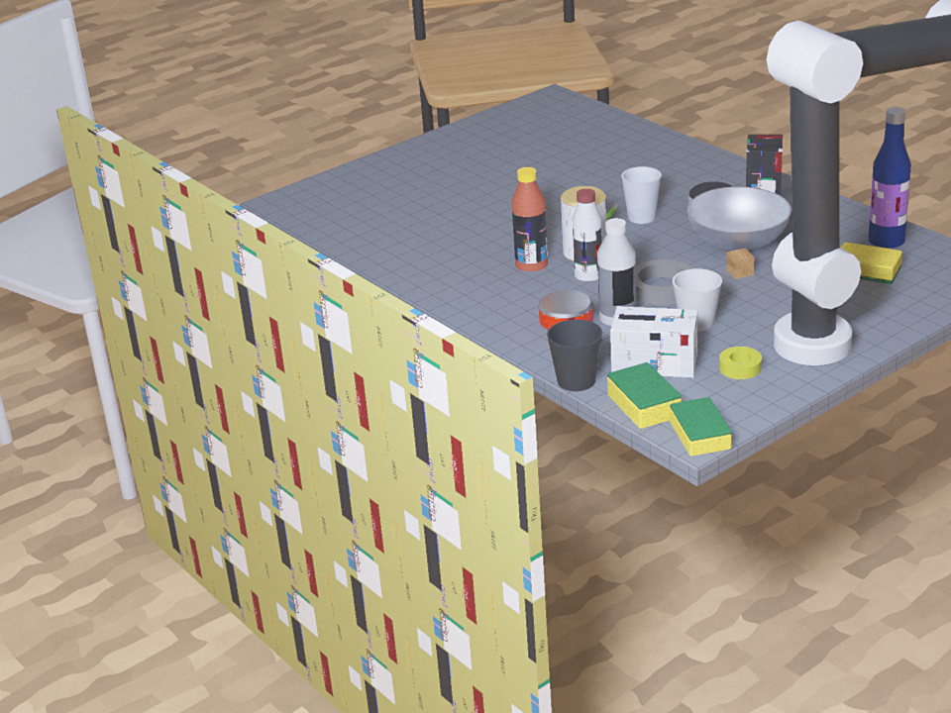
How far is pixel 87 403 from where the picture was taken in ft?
11.827

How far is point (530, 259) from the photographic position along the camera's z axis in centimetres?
269.9

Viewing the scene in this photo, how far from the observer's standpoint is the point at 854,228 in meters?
2.765

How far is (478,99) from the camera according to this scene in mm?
3780

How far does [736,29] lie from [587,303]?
2996mm

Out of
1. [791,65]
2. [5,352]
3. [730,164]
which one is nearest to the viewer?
[791,65]

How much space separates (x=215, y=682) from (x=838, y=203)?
1.329 metres

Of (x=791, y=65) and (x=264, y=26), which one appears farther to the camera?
(x=264, y=26)

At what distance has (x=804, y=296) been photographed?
237.4cm

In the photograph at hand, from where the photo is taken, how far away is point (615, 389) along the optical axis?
234.0 cm

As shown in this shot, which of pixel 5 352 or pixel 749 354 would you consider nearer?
pixel 749 354

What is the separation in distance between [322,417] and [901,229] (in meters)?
1.022

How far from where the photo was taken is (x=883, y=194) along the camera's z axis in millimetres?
2652

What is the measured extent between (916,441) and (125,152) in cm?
167.6

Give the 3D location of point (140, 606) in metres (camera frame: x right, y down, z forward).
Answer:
(-0.613, 0.457, 2.996)

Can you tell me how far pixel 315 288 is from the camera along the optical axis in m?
2.216

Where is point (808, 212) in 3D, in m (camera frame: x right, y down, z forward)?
(0.467, -0.202, 2.296)
